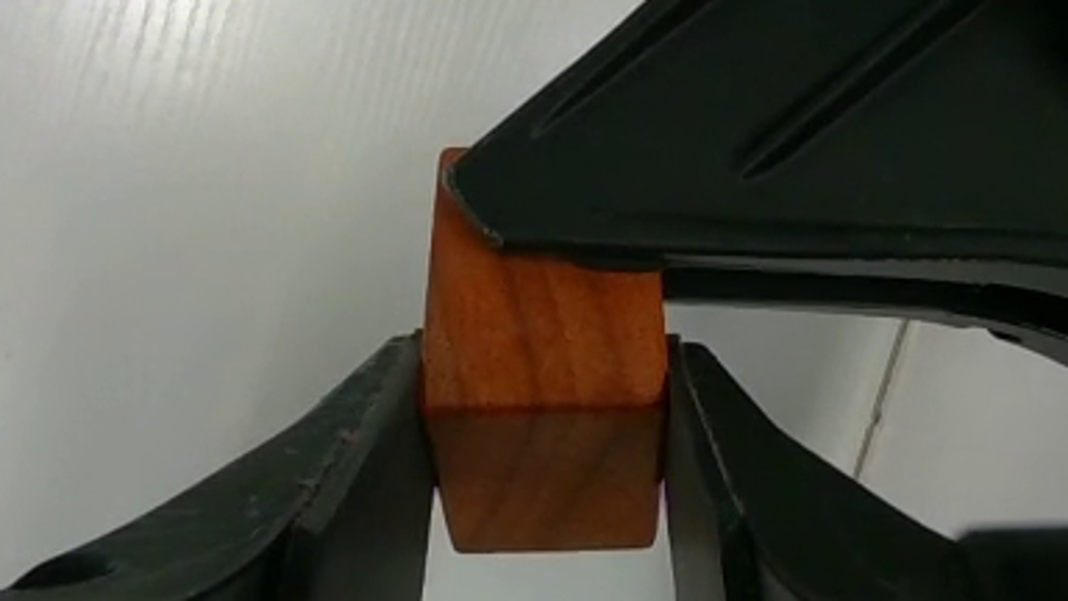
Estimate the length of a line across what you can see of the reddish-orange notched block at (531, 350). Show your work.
Real span ≈ 3.0 cm
Opposite edges: (424, 350), (666, 350)
Span in the image = 666 − 424 = 242 px
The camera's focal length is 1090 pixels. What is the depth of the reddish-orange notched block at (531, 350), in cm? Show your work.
Distance = focal length × real span ÷ span in the image = 1090 × 3.0 ÷ 242 = 13.5 cm
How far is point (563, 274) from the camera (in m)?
0.14
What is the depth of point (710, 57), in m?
0.14
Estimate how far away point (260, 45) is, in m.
0.32
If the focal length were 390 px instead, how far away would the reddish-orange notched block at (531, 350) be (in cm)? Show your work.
Distance = focal length × real span ÷ span in the image = 390 × 3.0 ÷ 242 = 4.8 cm
